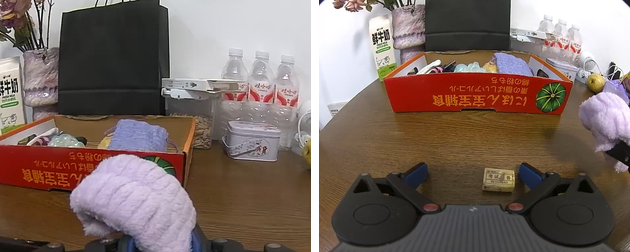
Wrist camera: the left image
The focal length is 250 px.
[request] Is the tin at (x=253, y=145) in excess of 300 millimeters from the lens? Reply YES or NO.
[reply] YES.
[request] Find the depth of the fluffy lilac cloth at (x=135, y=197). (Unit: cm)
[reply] Approximately 11.4 centimeters.
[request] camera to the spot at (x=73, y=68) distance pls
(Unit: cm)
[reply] Approximately 54.3 centimeters.
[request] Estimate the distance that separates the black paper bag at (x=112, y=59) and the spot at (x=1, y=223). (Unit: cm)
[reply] Approximately 38.9 centimeters.
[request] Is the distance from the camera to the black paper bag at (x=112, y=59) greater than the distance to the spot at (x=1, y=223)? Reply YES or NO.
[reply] YES.
